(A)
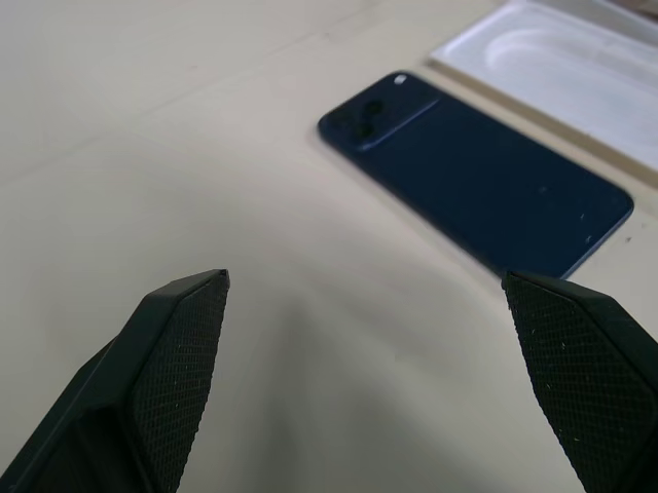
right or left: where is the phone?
Right
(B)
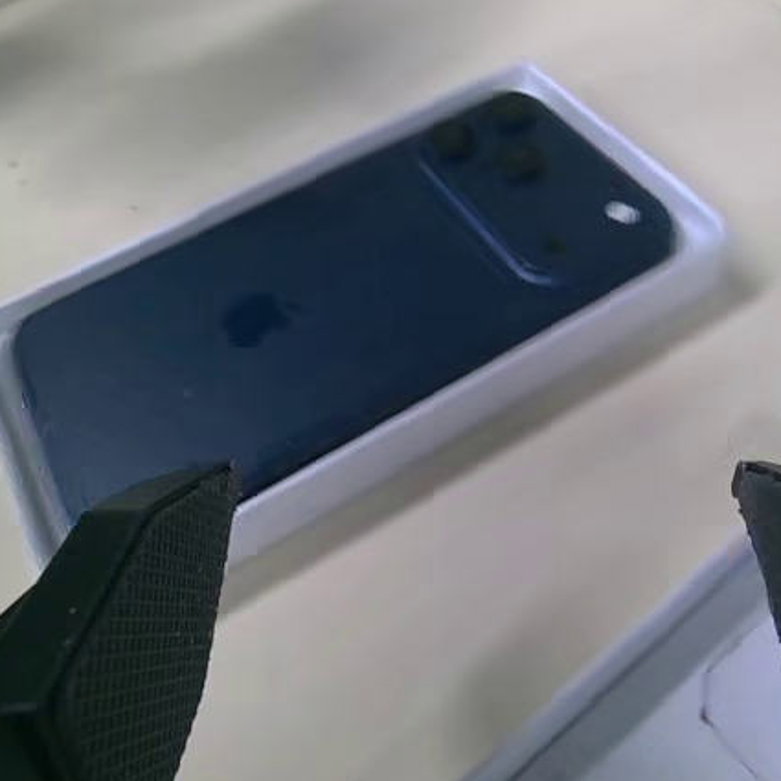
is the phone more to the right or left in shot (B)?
Left
